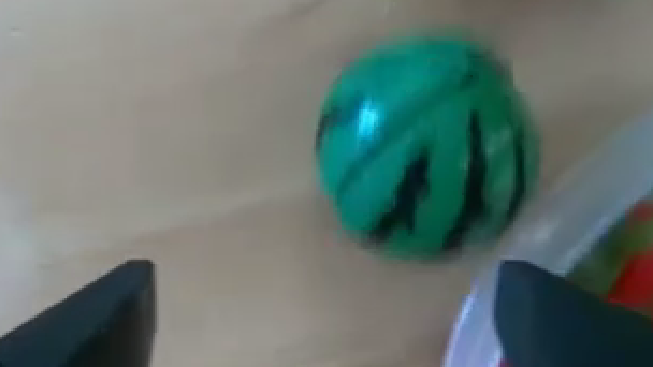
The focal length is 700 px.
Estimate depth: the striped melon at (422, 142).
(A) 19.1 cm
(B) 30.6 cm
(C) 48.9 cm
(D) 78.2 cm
A
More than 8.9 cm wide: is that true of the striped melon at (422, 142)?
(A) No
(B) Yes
A
